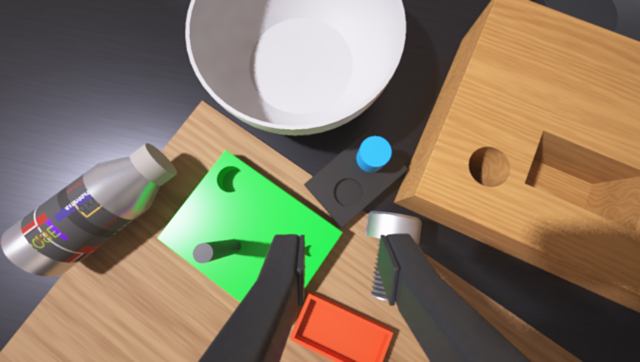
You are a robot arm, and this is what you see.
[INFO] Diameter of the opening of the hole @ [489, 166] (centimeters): 2.6
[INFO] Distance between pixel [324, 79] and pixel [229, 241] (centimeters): 14.9
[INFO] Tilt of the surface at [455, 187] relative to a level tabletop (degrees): 0
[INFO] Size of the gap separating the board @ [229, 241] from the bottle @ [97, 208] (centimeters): 1.8
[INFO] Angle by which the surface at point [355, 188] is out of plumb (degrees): 89
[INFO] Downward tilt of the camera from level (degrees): 81
